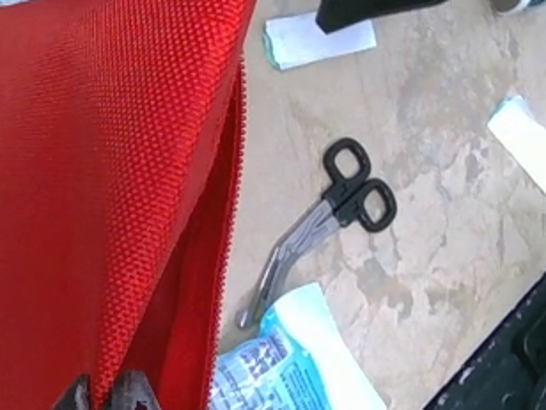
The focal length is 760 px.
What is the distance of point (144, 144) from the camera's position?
0.144 meters

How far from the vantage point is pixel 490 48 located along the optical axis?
59.9cm

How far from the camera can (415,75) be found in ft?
1.800

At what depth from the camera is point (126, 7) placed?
0.159 metres

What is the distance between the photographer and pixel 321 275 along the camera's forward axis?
18.36 inches

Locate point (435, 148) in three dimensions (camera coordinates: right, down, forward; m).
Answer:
(0.107, -0.037, 0.544)

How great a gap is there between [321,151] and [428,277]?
11.0cm

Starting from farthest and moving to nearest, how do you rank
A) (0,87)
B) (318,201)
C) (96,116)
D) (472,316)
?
(472,316) → (318,201) → (0,87) → (96,116)

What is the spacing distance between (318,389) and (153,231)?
30.3cm

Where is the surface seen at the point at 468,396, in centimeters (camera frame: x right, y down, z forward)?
(12.4, 12.4, 50.9)

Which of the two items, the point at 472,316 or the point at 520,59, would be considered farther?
the point at 520,59

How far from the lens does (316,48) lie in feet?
1.638

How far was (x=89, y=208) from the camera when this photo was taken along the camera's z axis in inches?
6.05

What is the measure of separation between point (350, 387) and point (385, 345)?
5.4 cm

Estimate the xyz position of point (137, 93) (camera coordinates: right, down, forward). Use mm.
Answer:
(-27, -22, 149)

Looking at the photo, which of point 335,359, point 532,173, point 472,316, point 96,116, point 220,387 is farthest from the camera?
point 532,173

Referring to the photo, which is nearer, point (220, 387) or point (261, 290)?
point (220, 387)

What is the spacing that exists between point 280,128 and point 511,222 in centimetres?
19.8

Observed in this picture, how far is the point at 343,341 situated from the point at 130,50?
314mm

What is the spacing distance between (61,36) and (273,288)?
285 mm

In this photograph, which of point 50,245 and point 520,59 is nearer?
point 50,245

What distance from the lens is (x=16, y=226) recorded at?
179mm

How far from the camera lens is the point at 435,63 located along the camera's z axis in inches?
22.13
